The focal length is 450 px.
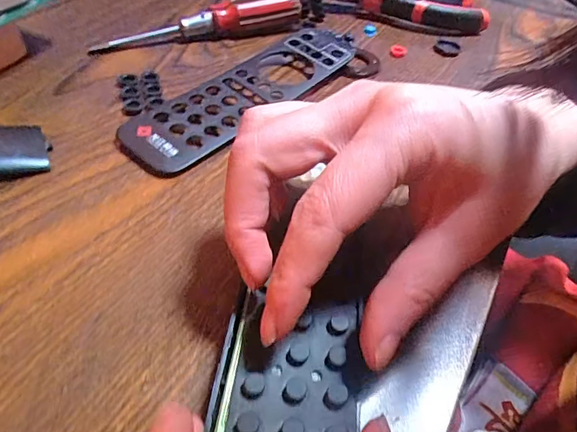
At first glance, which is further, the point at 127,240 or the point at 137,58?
the point at 137,58

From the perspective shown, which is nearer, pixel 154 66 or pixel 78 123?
pixel 78 123

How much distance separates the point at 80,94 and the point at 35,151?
51mm

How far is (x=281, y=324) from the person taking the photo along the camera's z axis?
0.424 feet

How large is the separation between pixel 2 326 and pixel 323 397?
114 millimetres

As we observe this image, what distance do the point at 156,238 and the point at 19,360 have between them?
0.065 metres

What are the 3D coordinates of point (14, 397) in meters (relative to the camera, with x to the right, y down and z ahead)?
(-0.087, 0.058, 0.142)

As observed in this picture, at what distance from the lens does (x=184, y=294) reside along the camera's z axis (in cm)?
17.3

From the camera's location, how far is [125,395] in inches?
5.75

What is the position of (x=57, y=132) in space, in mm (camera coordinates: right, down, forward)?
(-115, -41, 224)

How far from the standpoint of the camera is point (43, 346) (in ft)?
0.506

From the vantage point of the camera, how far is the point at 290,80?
27.5cm

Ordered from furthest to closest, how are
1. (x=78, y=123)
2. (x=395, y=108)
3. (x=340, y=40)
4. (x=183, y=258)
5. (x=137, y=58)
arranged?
(x=340, y=40), (x=137, y=58), (x=78, y=123), (x=183, y=258), (x=395, y=108)

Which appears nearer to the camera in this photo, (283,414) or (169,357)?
(283,414)

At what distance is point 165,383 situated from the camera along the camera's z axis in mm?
150

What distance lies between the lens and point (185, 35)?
0.937ft

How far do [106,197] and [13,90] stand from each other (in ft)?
0.317

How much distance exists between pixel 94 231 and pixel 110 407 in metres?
0.075

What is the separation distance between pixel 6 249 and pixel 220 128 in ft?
0.367

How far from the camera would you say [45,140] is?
218 mm

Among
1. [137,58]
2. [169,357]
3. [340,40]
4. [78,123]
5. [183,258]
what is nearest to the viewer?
[169,357]

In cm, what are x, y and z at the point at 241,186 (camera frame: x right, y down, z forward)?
(-1.4, -0.9, 13.9)

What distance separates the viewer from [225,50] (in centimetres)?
28.9
